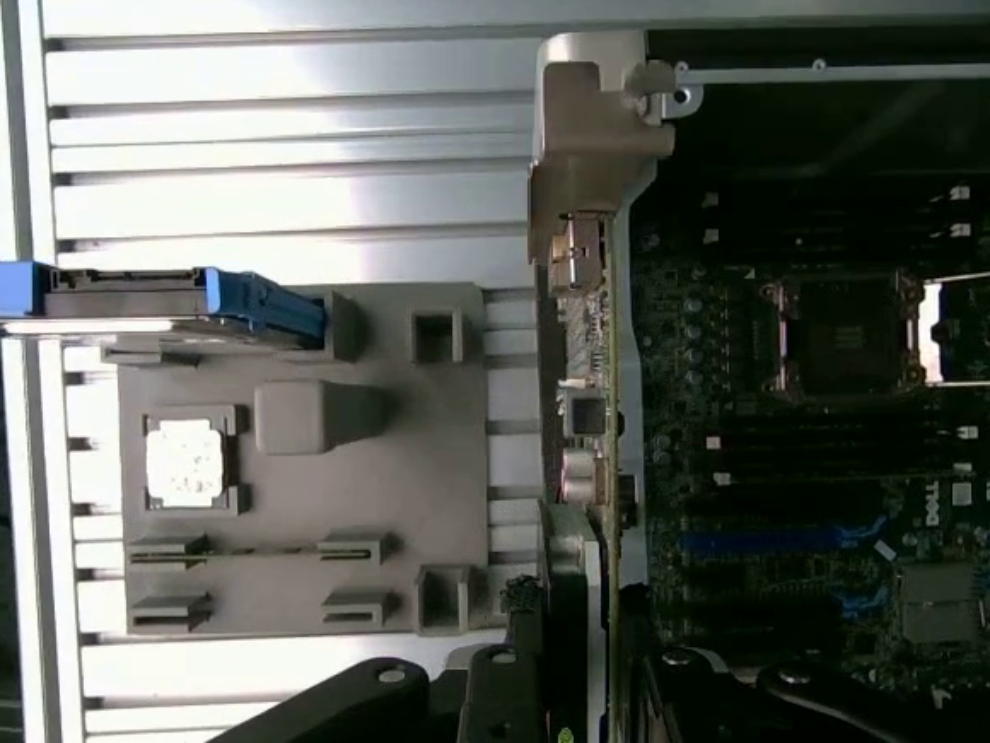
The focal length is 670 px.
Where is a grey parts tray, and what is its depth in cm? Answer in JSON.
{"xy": [308, 487], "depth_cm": 40.1}
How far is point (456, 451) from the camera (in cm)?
40.4
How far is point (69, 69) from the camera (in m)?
0.395
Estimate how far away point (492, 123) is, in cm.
40.2
